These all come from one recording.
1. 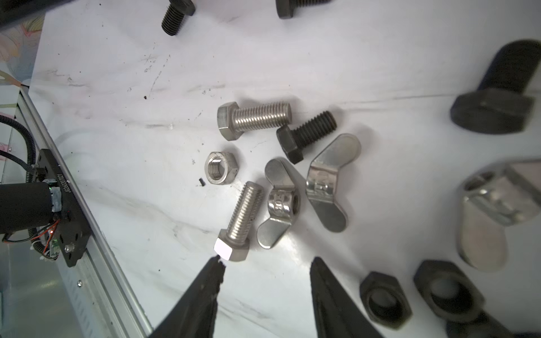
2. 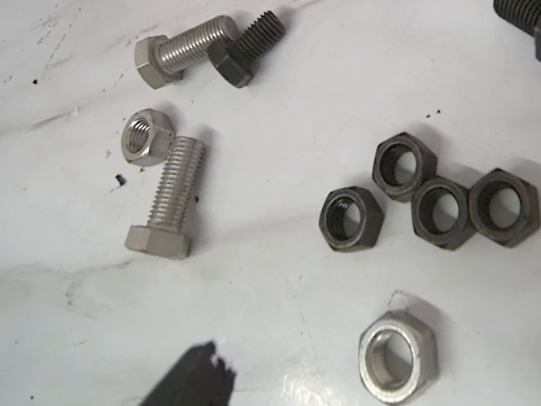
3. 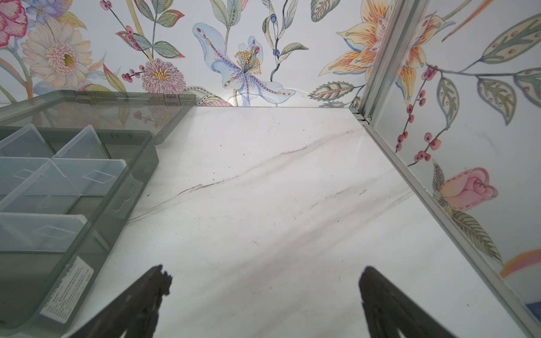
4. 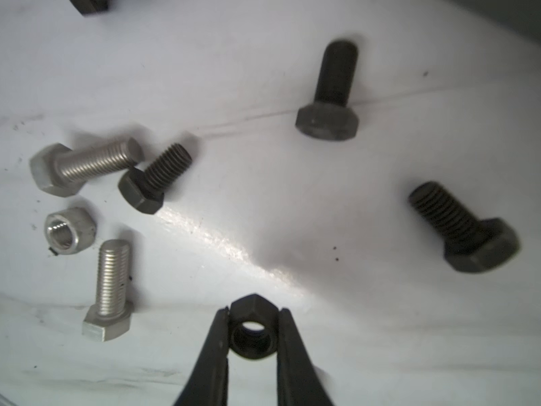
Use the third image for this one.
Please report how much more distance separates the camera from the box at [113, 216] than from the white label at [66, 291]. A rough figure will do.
Approximately 5 centimeters.
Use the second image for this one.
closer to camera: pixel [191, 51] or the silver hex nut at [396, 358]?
The silver hex nut at [396, 358].
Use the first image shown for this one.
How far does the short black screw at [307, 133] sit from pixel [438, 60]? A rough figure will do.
Approximately 7 centimeters.
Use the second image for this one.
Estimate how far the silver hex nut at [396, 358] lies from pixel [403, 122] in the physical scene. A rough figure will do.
Approximately 8 centimeters.
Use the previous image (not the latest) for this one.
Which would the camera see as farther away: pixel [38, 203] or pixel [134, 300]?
Pixel [38, 203].
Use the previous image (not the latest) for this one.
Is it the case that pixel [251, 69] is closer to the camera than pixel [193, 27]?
No.
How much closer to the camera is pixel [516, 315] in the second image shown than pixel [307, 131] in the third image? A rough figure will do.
20 centimeters.
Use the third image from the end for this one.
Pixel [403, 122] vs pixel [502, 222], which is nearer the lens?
Pixel [502, 222].
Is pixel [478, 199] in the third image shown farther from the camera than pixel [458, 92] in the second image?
Yes.
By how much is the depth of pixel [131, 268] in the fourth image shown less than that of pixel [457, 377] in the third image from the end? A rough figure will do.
5 centimeters.
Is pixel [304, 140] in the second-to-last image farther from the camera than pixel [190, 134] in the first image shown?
Yes.
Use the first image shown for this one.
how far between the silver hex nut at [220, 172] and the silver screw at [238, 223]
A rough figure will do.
Approximately 4 centimeters.
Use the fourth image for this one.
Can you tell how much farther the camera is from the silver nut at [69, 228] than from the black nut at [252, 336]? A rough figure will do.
Approximately 3 centimeters.
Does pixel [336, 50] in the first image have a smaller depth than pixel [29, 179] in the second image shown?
Yes.
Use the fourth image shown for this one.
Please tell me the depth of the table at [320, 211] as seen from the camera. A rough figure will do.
Approximately 11 centimeters.
